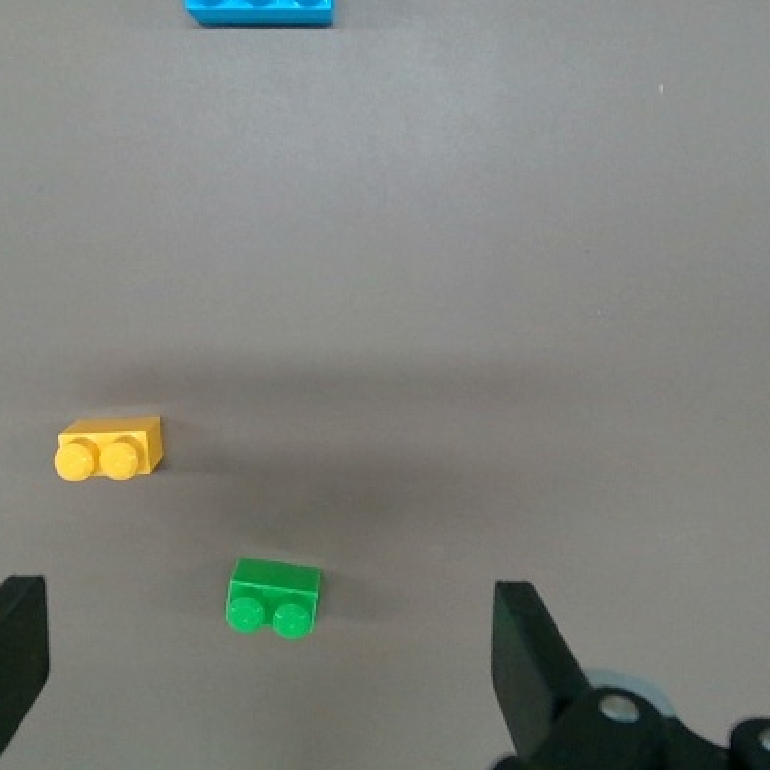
In a straight line, how far is the yellow block from the fingertips? Give it in centimeters.
Answer:
36.2 centimeters
